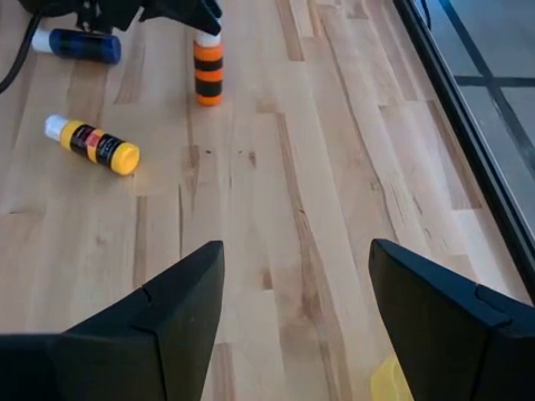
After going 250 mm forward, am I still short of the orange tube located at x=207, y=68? Yep.
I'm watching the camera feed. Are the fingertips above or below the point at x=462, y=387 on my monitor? Above.
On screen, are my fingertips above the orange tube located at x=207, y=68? Nope.
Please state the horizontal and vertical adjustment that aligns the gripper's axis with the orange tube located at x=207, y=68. 83 mm to the left / 48 mm up.
